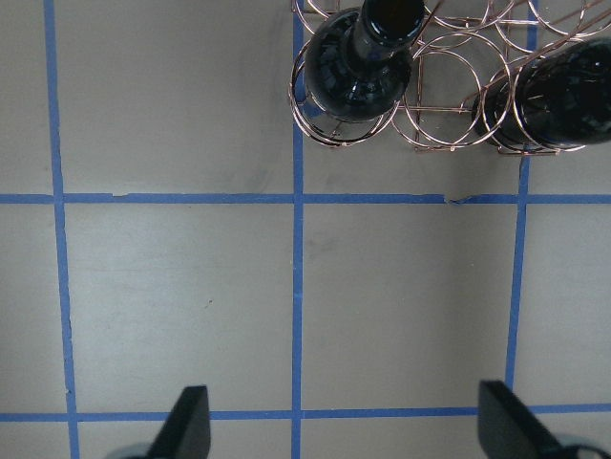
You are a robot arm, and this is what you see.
Work out where to send the fingers, relative to themselves, to reach the bottle @ [357, 59]. A rough figure will do. Use a full sentence. From the current fingertip position, the bottle @ [357, 59] is reached by moving 2 cm right, 15 cm up and 10 cm forward.
